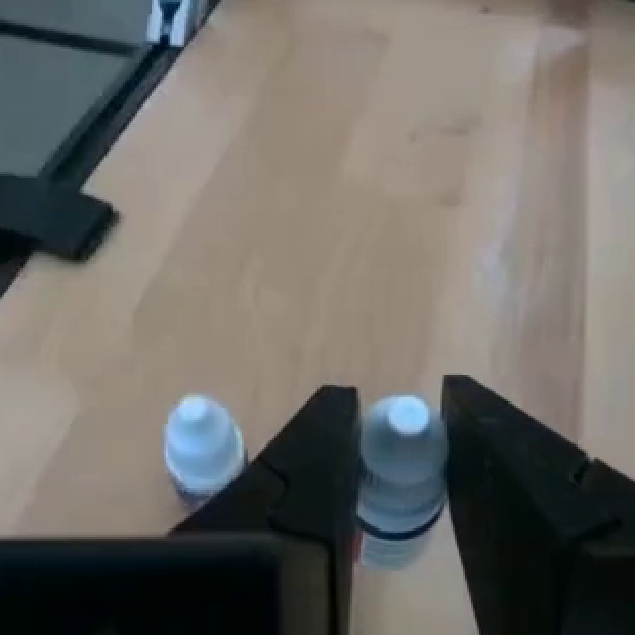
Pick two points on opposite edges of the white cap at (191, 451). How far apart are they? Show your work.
True size ~ 1.8 cm
Edge pixels: (166, 467), (236, 423)
Size in the image = sqrt((236 - 166)**2 + (467 - 423)**2) = 83 px
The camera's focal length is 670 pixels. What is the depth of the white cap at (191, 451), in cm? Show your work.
Distance = focal length * true size / size in the image = 670 * 1.8 / 83 = 14.5 cm
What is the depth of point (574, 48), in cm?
31.7
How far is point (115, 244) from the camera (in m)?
0.23
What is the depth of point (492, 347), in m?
0.21
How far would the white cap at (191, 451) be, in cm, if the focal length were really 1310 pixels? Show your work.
Distance = focal length * true size / size in the image = 1310 * 1.8 / 83 = 28.4 cm
